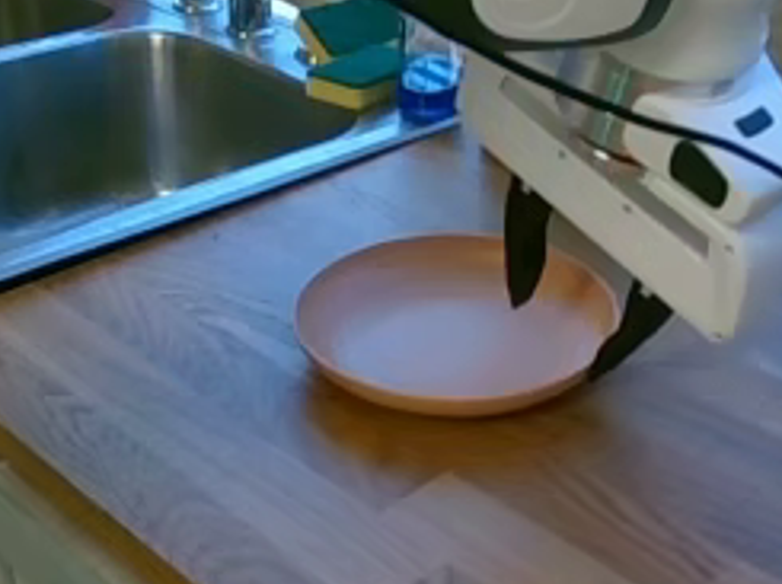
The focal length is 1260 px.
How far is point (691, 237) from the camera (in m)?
0.58
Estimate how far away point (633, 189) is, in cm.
59.5
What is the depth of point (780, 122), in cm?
54.7
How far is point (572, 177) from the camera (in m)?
0.62
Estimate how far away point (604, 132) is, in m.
0.55
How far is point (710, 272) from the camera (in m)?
0.58
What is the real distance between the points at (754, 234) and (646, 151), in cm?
5.9
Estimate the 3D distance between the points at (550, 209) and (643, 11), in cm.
20.7
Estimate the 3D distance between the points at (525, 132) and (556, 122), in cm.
2.3
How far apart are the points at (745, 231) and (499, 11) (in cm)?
15.5
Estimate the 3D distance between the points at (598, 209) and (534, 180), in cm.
4.4
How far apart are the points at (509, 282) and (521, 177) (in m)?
0.07
